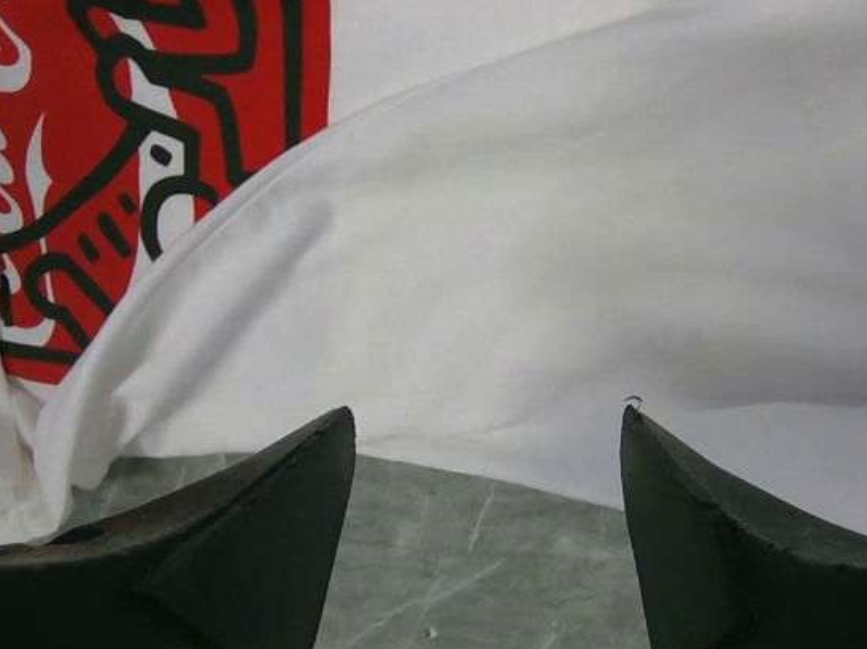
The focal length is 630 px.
[request] How deep is the fabric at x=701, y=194 relative to the fingertips, in the gripper's pointing direction?
[reply] 3.4 inches ahead.
[request] If you want to line up with the fabric, is it a left or a right move?
[reply] It's right for the fabric.
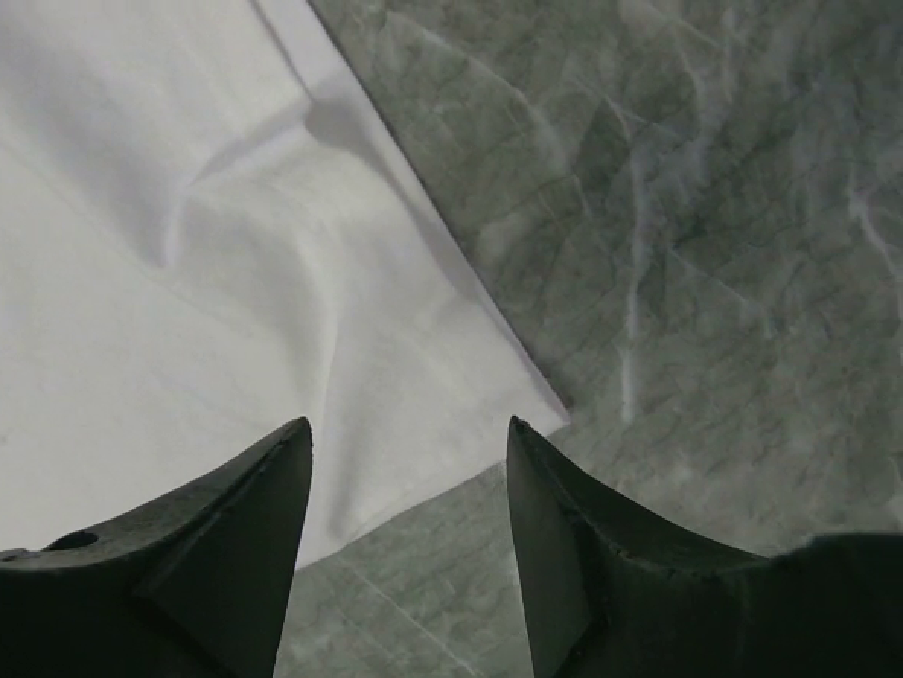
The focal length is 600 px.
[request] How deep is the white fabric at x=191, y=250 relative to the fingertips, in the gripper's pointing direction?
[reply] 2.9 inches ahead.
[request] If you want to line up with the white fabric, is it a left or a right move?
[reply] It's left for the white fabric.
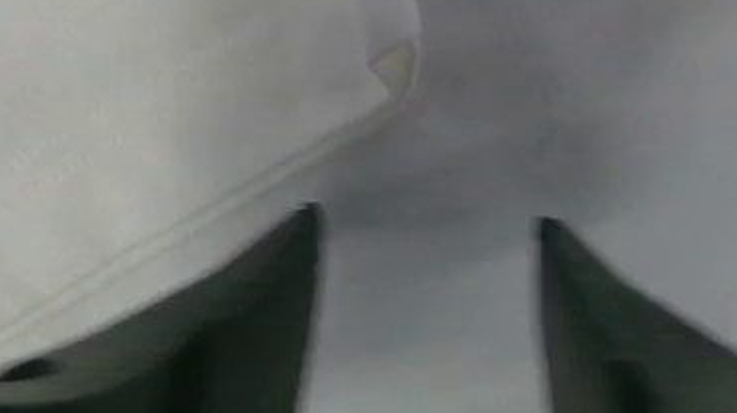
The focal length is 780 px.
[request] How deep is the white fabric at x=104, y=14 relative to the fingertips, in the gripper's pointing direction?
[reply] 0.9 inches ahead.
[request] If you want to line up with the white fabric at x=104, y=14, is it a left or a right move?
[reply] It's left for the white fabric at x=104, y=14.
